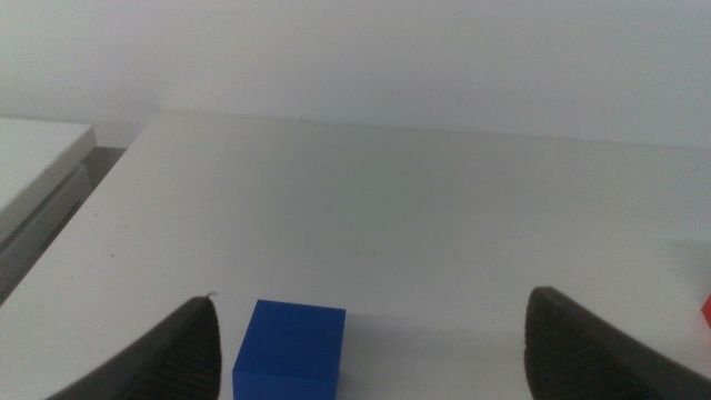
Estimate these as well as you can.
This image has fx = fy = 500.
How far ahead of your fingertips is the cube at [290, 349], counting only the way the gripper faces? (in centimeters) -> ~11 centimeters.
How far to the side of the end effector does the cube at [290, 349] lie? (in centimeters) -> Left 4 centimeters.
